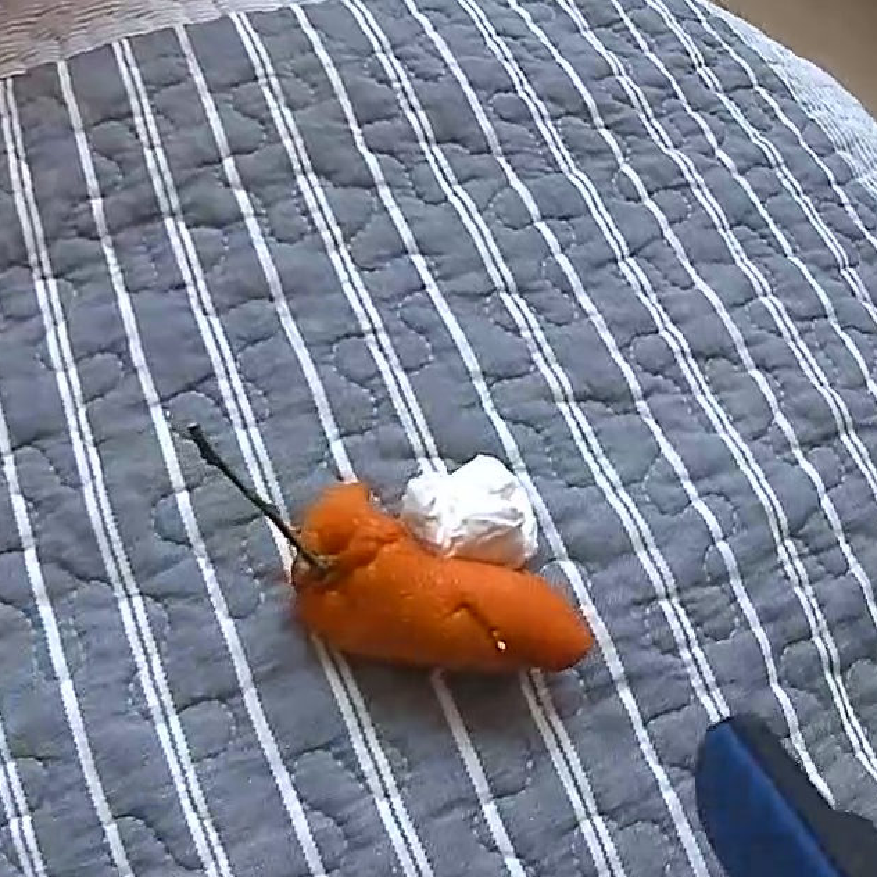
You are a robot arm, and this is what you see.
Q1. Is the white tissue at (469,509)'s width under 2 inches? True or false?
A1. True

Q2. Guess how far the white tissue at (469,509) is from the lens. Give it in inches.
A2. 7.7 inches

